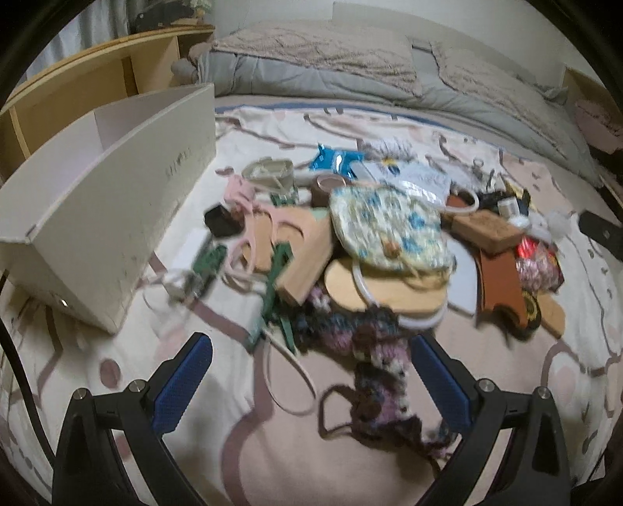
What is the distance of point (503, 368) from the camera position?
13.0 centimetres

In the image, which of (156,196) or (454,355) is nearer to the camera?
(454,355)

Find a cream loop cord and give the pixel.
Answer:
[288,374]

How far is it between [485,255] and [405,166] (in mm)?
153

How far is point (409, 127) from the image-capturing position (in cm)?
35.5

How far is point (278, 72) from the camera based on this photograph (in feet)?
1.726

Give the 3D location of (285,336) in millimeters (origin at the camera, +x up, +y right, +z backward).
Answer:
(-46, -16, -153)

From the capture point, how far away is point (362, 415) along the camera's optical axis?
115 mm

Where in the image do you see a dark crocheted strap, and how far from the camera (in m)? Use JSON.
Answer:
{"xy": [380, 374], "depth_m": 0.130}

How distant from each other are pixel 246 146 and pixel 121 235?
255 millimetres

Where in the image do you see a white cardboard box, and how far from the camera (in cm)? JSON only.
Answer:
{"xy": [109, 218], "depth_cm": 12.4}

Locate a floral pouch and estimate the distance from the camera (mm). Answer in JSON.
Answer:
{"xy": [389, 222], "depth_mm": 183}

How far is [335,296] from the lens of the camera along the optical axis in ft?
0.495

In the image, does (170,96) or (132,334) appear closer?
(132,334)

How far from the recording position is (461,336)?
150 mm

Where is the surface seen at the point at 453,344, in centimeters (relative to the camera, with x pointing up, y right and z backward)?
(-5.7, 10.6, -14.7)

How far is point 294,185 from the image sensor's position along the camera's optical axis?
0.259 metres

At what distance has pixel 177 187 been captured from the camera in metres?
0.224

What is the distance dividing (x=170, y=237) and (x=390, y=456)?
26.0 centimetres

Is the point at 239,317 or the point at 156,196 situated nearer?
the point at 239,317

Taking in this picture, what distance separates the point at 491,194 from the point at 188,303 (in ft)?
1.138
